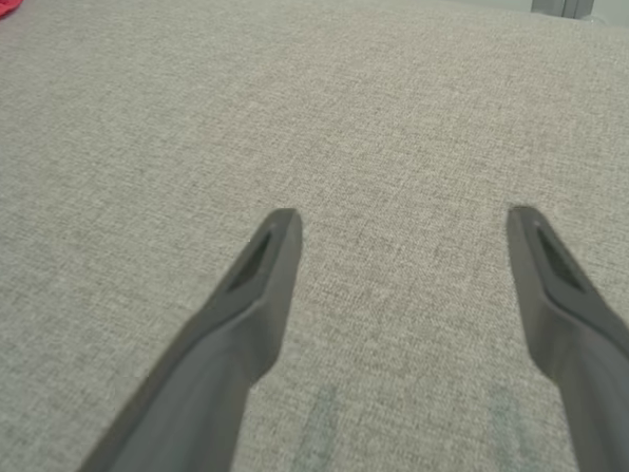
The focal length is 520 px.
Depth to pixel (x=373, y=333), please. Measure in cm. 16.1 centimetres.
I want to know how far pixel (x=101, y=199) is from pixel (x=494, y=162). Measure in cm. 15.7 centimetres.
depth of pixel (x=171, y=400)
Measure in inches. 2.8 inches.
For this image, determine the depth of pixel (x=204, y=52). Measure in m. 0.292 metres.
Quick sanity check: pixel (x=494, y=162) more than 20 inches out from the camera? No.
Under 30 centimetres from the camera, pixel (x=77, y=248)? Yes.
